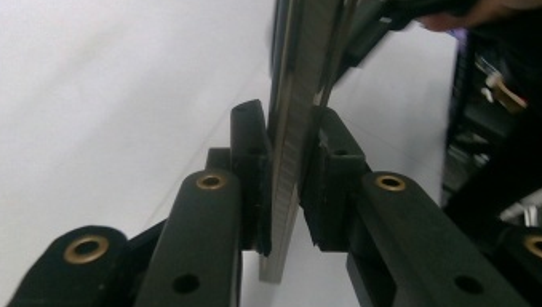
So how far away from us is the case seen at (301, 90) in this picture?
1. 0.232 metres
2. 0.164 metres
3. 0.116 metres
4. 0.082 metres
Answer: 4
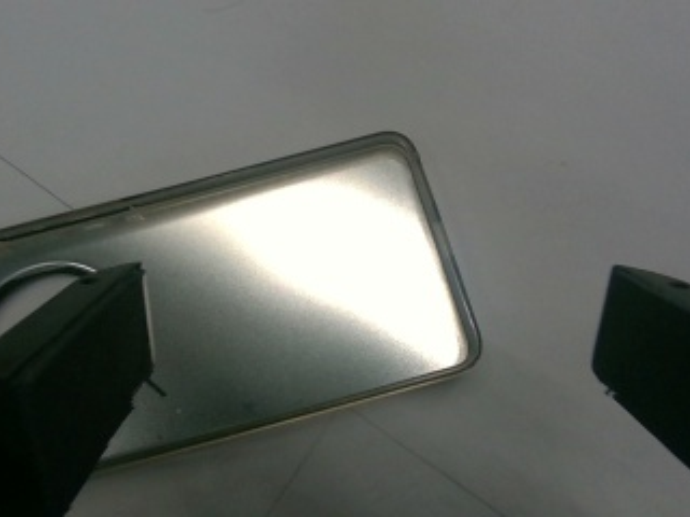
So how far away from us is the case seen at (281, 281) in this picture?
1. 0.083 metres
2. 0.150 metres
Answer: 2
